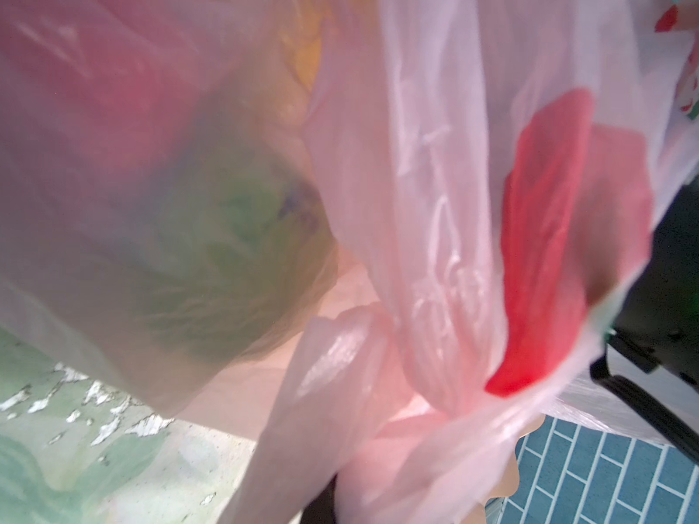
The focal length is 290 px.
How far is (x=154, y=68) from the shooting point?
0.106m

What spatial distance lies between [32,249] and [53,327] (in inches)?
1.07

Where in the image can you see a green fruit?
(221, 253)

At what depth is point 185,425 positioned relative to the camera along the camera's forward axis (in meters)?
0.138

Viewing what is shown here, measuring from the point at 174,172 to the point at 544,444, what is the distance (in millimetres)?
914

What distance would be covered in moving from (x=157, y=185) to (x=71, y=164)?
2.5 cm

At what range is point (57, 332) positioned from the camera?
10.1cm

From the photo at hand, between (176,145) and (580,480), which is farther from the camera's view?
(580,480)

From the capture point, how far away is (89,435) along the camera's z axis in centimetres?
11.1

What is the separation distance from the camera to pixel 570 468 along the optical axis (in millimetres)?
656

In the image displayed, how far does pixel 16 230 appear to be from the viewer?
0.091m

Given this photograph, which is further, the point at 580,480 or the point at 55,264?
the point at 580,480

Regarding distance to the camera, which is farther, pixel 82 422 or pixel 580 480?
pixel 580 480

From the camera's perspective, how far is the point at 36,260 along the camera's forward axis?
95mm

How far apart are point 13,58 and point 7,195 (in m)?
0.037

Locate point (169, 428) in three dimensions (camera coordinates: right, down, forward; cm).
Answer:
(-8.8, 7.6, 13.3)

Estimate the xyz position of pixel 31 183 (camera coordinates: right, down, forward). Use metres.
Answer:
(-0.103, -0.024, 0.092)

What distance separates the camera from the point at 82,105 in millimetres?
97
